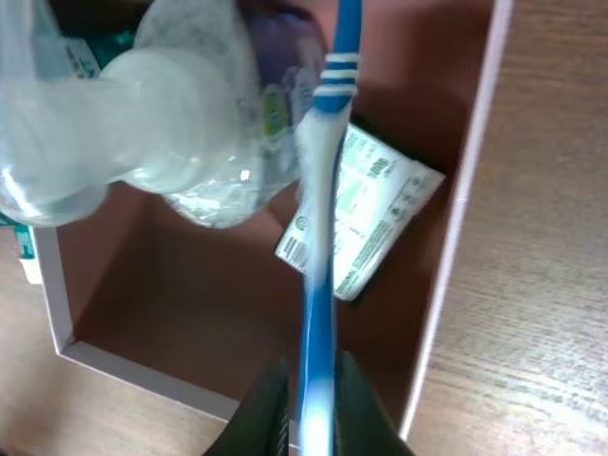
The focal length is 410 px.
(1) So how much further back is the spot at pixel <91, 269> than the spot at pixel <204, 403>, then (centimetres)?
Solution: 3.3 centimetres
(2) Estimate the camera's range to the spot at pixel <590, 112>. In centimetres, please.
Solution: 18.6 centimetres
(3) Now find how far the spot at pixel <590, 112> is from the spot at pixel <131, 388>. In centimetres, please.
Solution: 39.6 centimetres
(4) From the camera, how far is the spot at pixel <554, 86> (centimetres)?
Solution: 18.7 centimetres
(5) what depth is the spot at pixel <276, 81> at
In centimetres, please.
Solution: 14.8 centimetres
